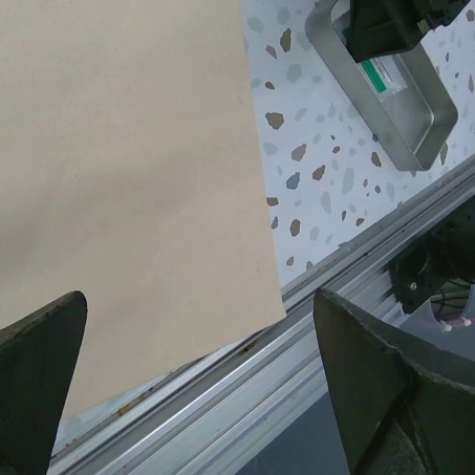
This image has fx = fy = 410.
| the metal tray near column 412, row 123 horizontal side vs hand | right |
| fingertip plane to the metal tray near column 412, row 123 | 302 mm |
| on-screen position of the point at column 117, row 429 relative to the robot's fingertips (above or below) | below |
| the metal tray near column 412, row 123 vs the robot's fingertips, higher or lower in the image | higher |
